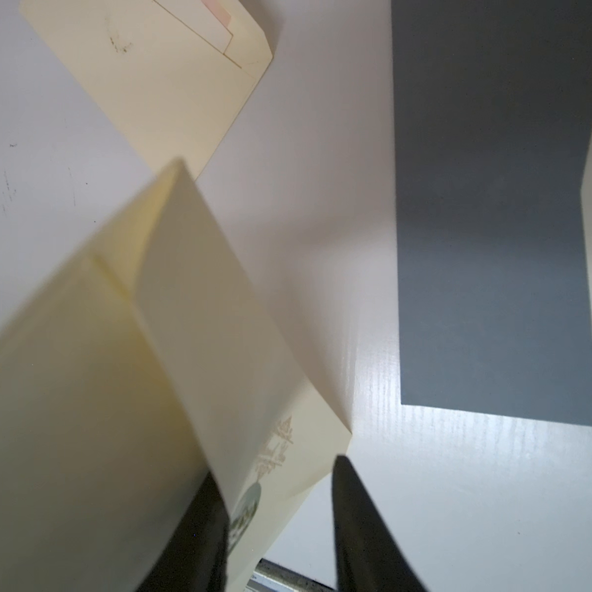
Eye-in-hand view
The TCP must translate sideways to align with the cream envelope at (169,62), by 7.9 cm left.
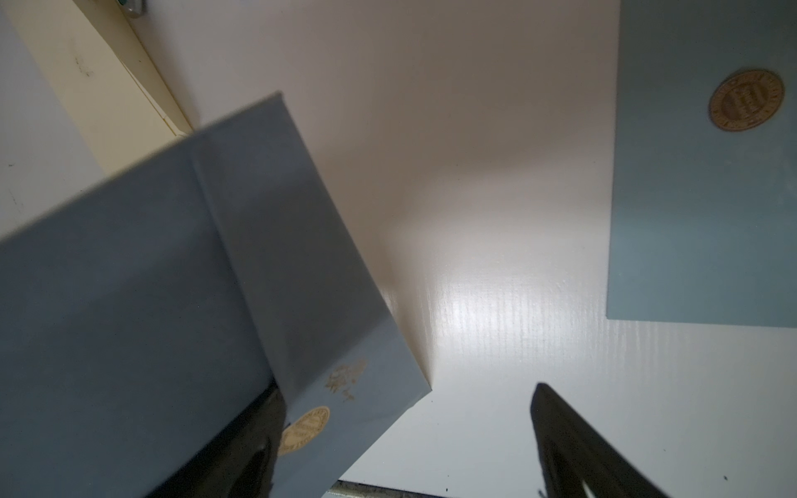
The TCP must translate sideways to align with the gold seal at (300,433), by 4.7 cm left.
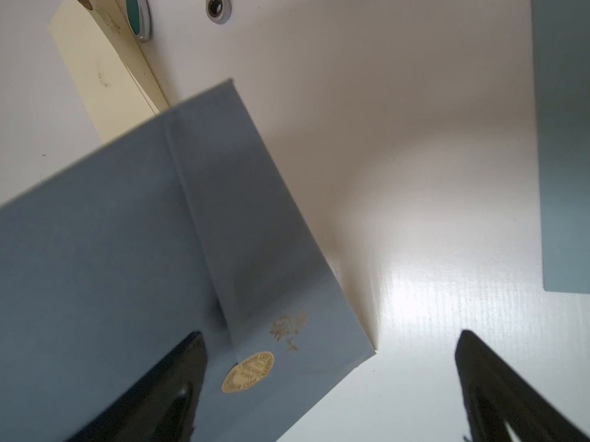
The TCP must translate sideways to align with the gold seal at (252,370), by 3.7 cm left.
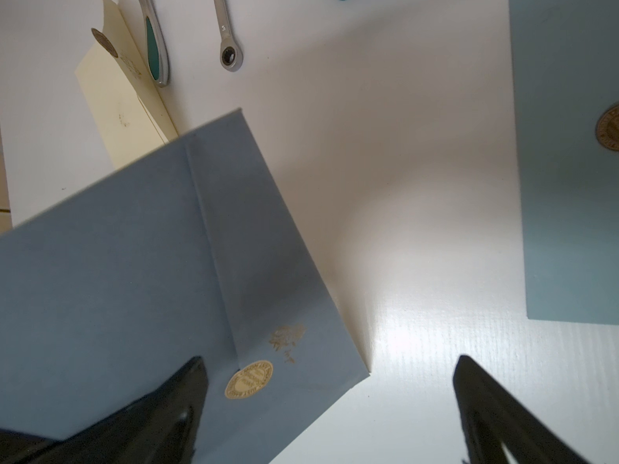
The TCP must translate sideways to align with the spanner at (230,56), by 10.1 cm left.
